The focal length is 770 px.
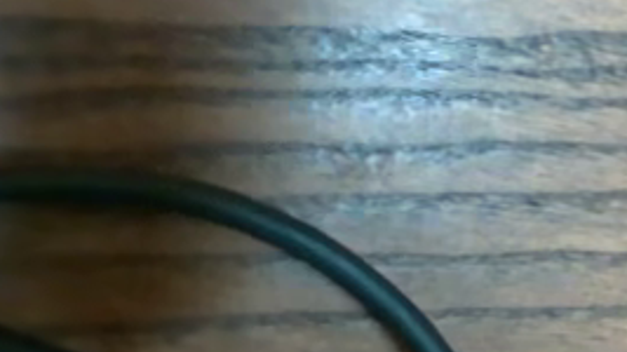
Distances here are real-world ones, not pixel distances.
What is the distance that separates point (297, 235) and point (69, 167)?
0.089ft

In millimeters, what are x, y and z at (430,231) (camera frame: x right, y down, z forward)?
(15, 7, 97)

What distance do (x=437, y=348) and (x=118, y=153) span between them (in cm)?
4.6

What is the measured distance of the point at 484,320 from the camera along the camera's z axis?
0.100 metres

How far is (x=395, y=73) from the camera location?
94 millimetres

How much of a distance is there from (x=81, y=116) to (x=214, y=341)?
1.22 inches

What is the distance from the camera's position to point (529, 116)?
0.319ft

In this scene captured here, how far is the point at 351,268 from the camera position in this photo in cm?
9.5

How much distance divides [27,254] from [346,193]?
0.038 meters

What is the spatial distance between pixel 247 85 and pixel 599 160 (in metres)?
0.047

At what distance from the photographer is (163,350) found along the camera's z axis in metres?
0.095

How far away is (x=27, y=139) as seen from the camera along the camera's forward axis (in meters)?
0.090

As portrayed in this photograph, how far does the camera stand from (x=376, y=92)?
0.094 metres

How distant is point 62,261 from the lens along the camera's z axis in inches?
3.61

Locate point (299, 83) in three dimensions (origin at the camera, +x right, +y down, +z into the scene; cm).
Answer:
(-0.1, -1.1, 9.3)

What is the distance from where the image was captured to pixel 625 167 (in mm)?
100

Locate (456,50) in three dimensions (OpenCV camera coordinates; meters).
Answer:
(0.018, -0.016, 0.095)
